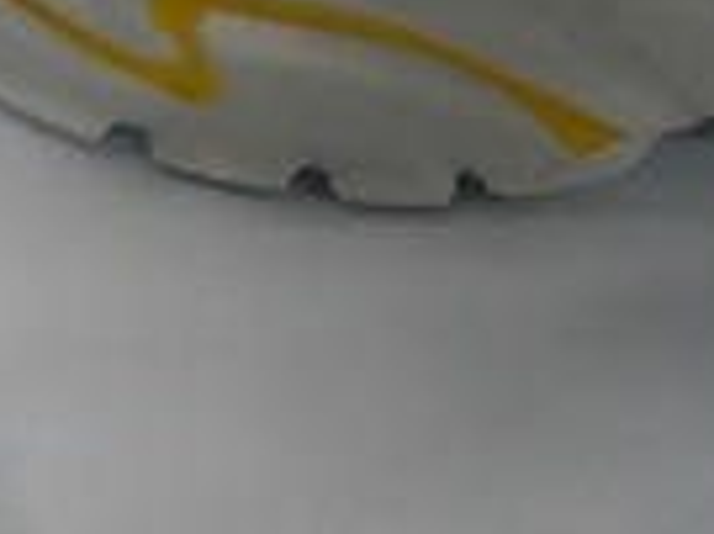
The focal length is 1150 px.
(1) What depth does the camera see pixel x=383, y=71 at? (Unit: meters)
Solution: 0.092 meters
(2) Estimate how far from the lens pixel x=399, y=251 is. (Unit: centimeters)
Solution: 11.2 centimeters
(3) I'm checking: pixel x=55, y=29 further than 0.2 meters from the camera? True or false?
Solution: False
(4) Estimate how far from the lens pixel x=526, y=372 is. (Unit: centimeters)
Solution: 10.5 centimeters
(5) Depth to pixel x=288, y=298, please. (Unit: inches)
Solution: 4.3 inches
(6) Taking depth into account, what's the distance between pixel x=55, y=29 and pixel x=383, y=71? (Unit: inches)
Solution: 1.1 inches
